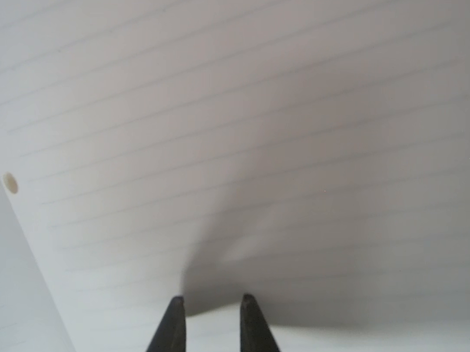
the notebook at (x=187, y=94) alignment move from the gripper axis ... 10 mm to the left, 64 mm up.
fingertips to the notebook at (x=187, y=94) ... 67 mm.
